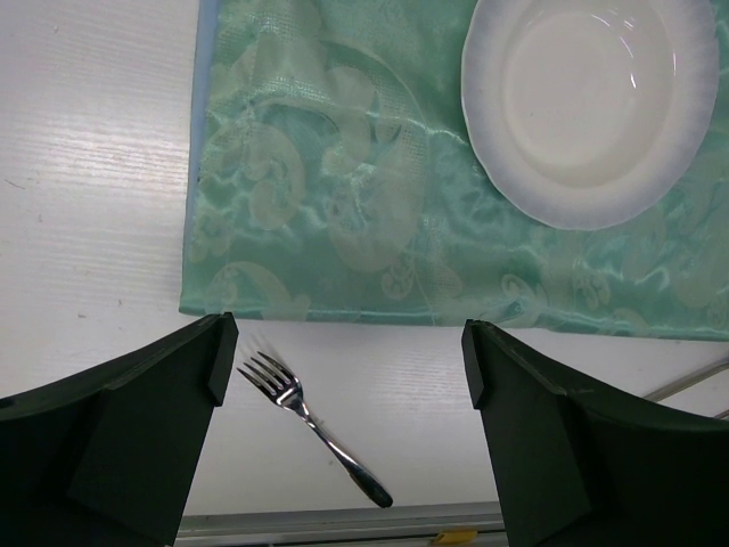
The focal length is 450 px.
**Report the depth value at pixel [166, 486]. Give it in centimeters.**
10.8 centimeters

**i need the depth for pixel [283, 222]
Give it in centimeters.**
31.7 centimeters

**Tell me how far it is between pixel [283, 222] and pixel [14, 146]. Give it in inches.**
6.8 inches

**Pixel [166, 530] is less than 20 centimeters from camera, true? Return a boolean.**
True

